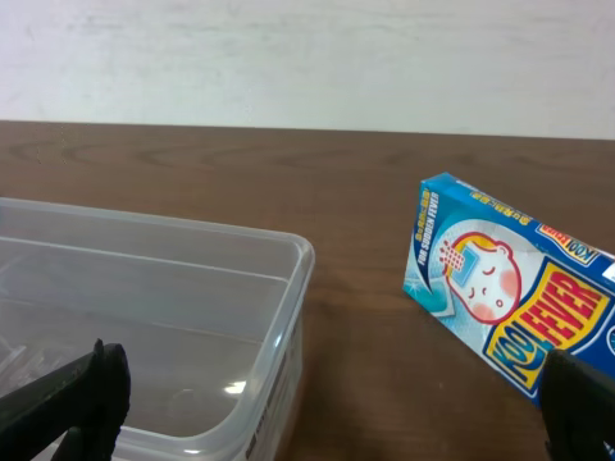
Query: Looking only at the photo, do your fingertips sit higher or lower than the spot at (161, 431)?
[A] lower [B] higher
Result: B
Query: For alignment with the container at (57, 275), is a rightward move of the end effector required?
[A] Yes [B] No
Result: B
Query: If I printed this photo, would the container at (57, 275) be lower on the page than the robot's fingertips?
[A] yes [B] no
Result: B
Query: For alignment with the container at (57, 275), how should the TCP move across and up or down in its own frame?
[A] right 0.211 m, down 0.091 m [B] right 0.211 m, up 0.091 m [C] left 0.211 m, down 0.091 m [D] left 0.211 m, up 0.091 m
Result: C
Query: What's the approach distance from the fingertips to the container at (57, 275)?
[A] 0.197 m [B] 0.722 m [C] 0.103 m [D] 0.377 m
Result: A
